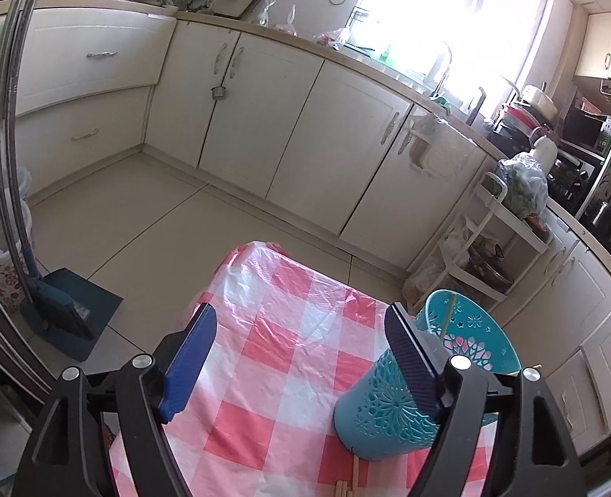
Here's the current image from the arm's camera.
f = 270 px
In this image, the depth of the pink-and-white checked tablecloth seen at (283, 346) is roughly 29.0 cm.
Measured from the camera, the teal utensil holder seen at (394, 408) is 17.2 cm away.
The estimated depth of point (369, 106) from the camera is 88.0 cm.
From the viewpoint of this photo, point (244, 249) is 37.8 cm away.
The range from the camera to point (455, 88) is 119.5 cm.
From where the picture was taken, point (230, 333) is about 27.3 cm away.
